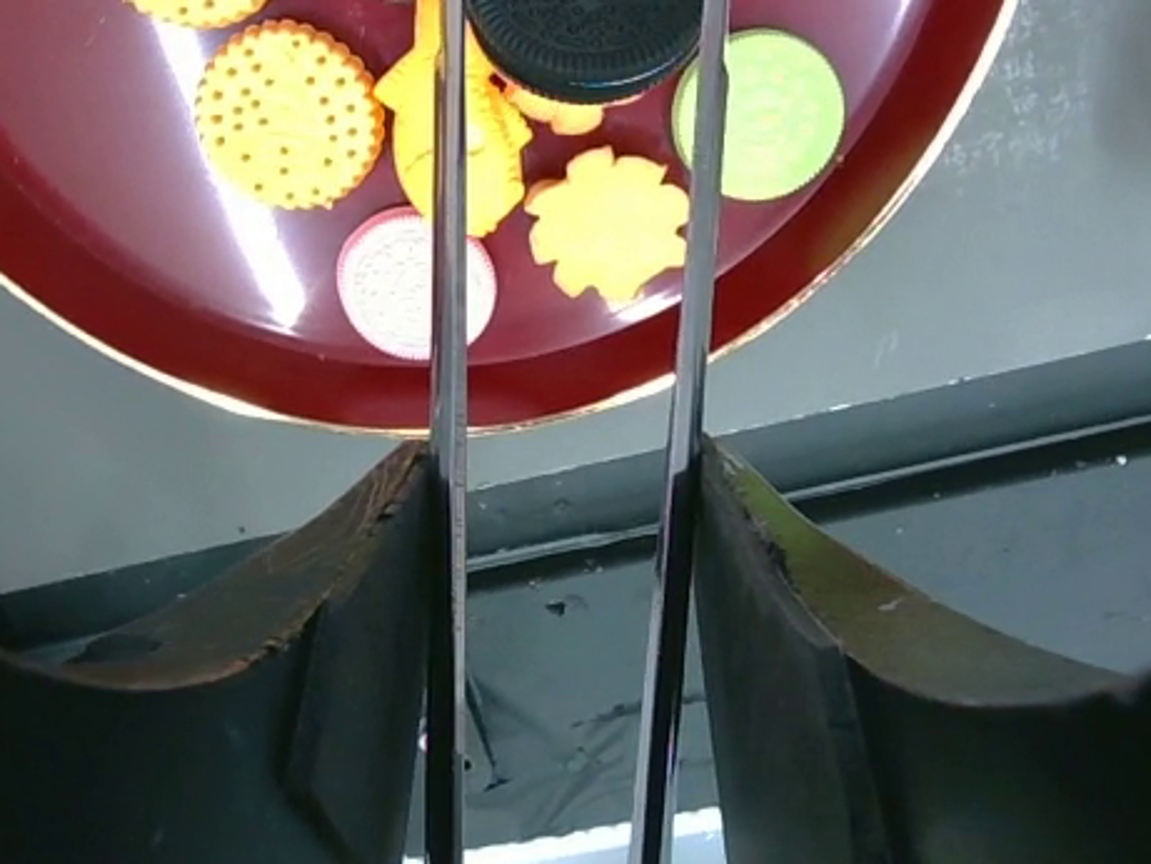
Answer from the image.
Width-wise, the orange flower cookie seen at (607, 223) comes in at 0.037 m.
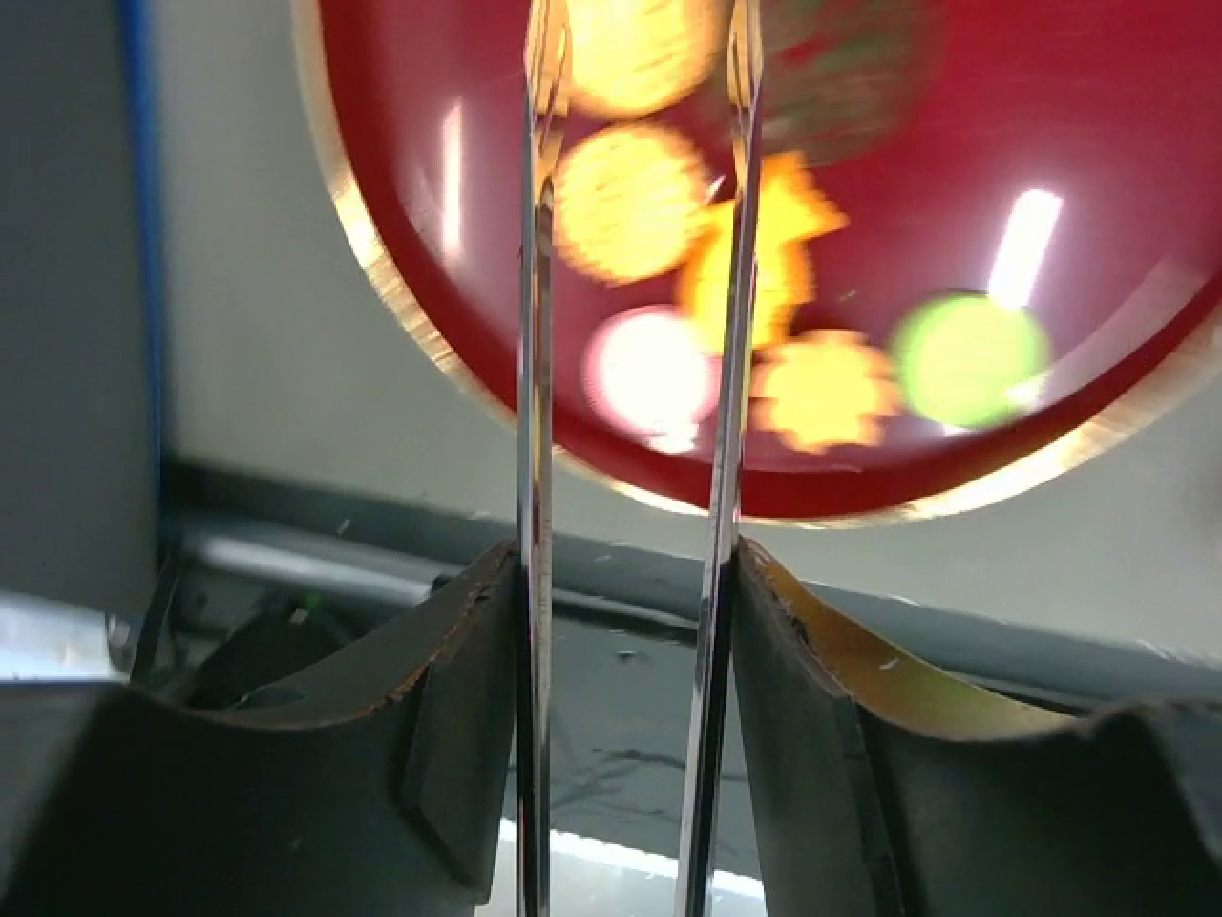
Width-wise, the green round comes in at 0.043 m.
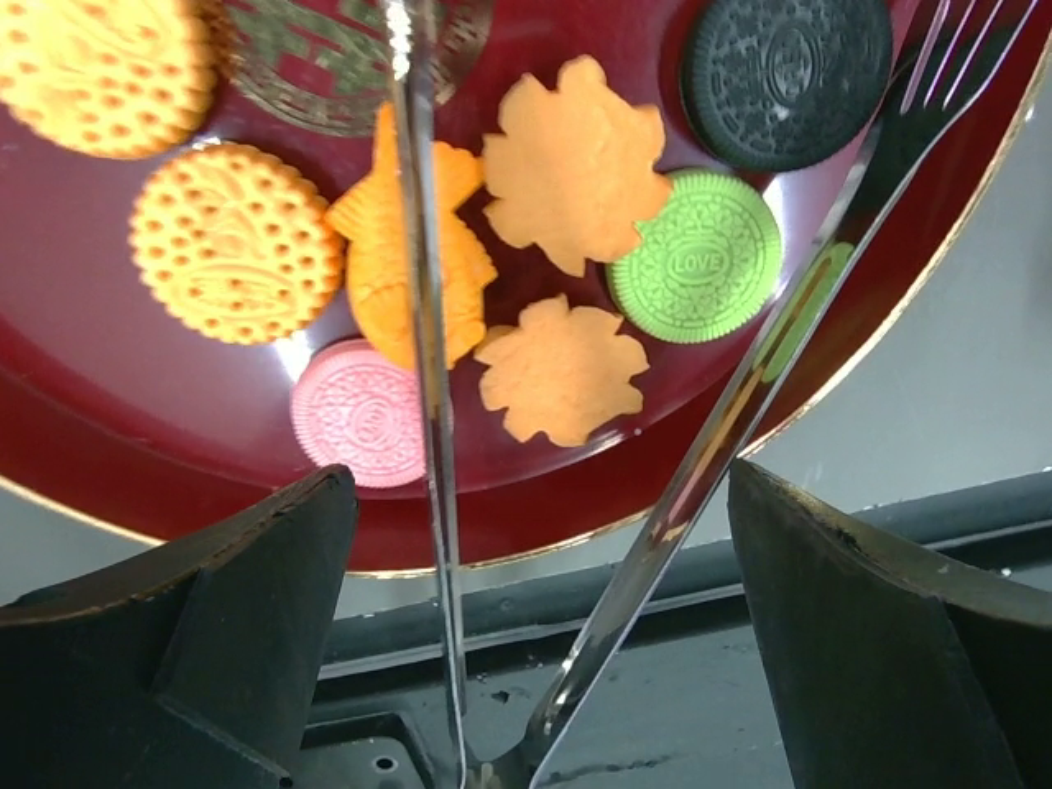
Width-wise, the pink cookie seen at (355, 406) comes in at 0.036 m.
